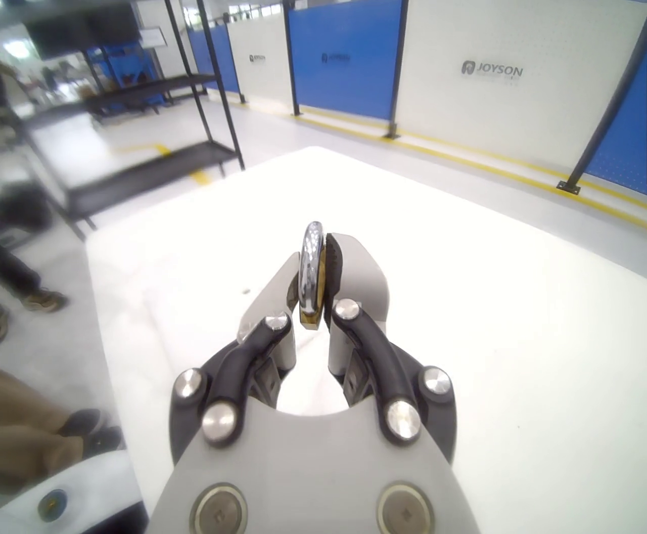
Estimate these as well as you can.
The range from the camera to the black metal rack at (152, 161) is 1.18 m.
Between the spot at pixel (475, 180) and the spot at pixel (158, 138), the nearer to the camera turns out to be the spot at pixel (475, 180).
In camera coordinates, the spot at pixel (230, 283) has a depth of 0.34 m.
